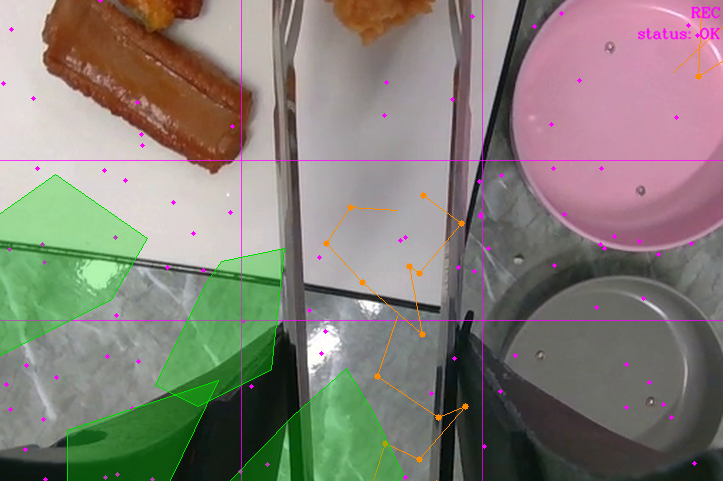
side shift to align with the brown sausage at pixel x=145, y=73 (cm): 8.4 to the left
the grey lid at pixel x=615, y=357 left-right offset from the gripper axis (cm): 11.8 to the right
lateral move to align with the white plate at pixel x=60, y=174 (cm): 12.2 to the left
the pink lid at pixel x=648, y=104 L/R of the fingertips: right
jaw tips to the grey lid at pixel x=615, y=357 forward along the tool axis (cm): 6.7
